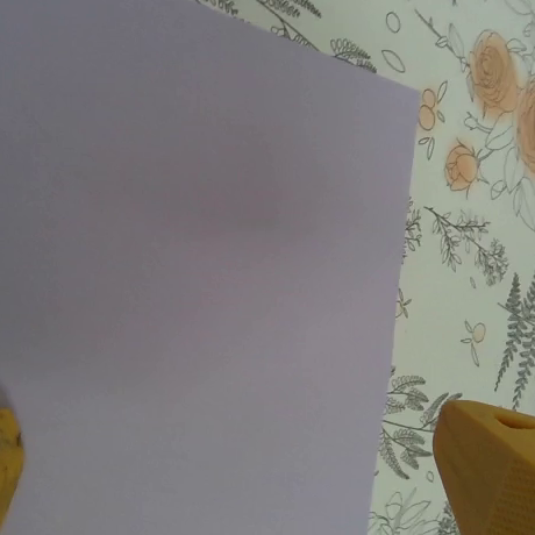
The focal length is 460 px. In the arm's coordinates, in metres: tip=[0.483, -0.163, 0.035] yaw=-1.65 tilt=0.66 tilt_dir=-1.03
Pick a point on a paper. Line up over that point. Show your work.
Paper: pixel (129, 202)
Spot straight below the gripper: (174, 393)
Error right in the picture ~ -0.010 m
Error up in the picture ~ 0.046 m
Picture right, in the arm's axes = (cos(yaw), sin(yaw)) = (cos(-1.65), sin(-1.65)) = (-0.079, -0.997)
Picture up, in the arm's axes = (-sin(yaw), cos(yaw)) = (0.997, -0.079)
Move = error right * picture right + error up * picture up = -0.010 * (-0.079, -0.997) + 0.046 * (0.997, -0.079) = (0.047, 0.006) m
Target = tip + move = (0.483, -0.163) + (0.047, 0.006) = (0.530, -0.157) m
Distance to move = sqrt(0.047**2 + 0.006**2) = 0.047 m
Lined up before moving (within 0.02 m)? 0.047 >= 0.02, so no
